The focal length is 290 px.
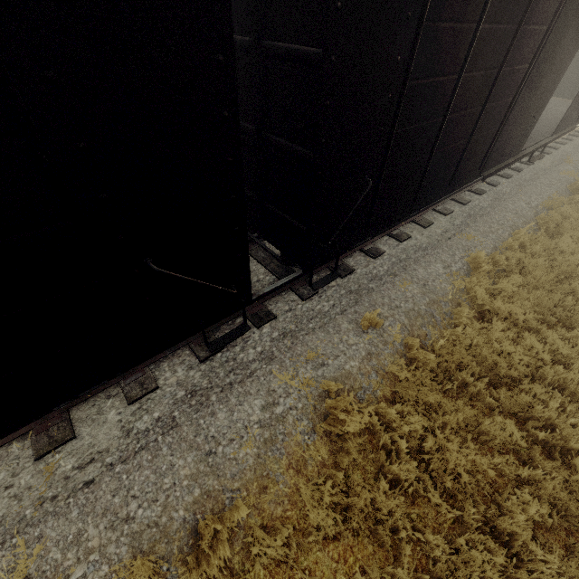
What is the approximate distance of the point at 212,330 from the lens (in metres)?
4.71

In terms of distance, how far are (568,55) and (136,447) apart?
1083 centimetres

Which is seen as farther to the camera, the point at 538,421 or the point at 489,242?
the point at 489,242

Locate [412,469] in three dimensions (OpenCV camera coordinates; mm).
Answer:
(1572, 2303, 3713)

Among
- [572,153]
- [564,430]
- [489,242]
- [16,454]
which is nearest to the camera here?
[16,454]

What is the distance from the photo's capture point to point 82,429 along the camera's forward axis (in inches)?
142

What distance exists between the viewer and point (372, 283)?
5895 millimetres

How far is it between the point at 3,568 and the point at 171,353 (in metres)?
2.57

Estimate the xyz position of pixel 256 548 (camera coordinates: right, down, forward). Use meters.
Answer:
(-0.34, 2.70, 3.01)

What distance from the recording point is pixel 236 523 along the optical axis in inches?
132

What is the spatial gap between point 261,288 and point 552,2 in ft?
21.4

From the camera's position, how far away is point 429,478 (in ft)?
12.0

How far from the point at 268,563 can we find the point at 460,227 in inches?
314

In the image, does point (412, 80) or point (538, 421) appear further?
point (538, 421)

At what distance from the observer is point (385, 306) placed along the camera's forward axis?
5.55 m

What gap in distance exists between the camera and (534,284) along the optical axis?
6.45 meters

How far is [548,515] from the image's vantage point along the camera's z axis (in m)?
3.66

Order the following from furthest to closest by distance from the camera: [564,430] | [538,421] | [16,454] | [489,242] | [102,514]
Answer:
[489,242], [538,421], [564,430], [16,454], [102,514]

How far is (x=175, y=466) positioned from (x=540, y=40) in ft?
28.5

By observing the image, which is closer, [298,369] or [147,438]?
[147,438]

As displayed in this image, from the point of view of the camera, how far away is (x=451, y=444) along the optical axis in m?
3.85

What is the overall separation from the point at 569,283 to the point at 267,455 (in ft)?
24.6

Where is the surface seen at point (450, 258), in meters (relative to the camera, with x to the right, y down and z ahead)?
(3.76, -0.73, 6.74)
